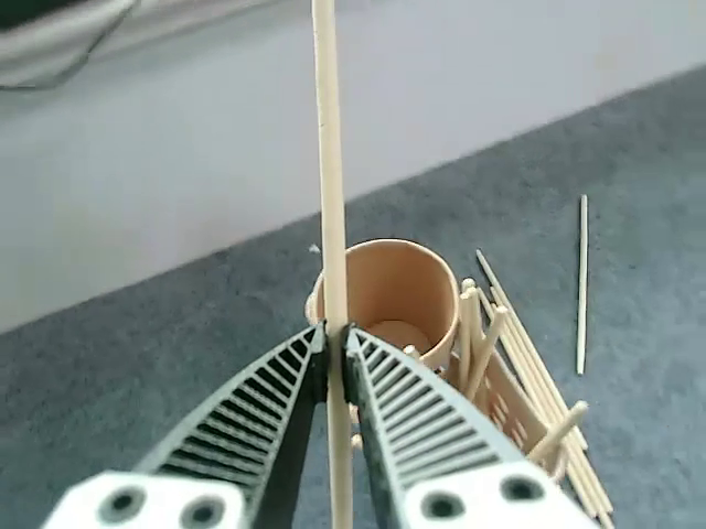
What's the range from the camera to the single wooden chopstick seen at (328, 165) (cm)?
Approximately 14.2 centimeters
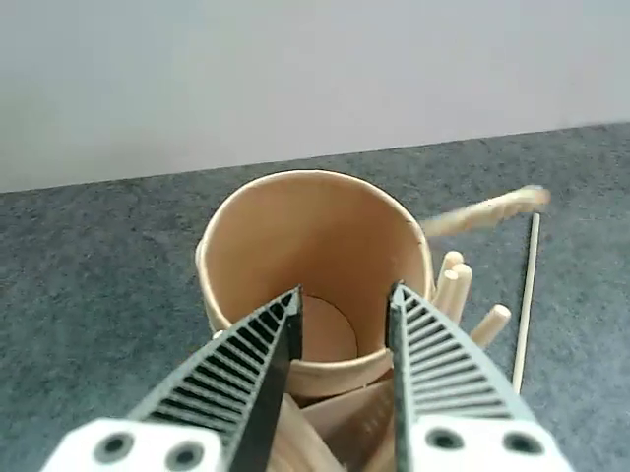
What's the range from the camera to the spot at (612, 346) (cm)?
Approximately 36.1 centimeters
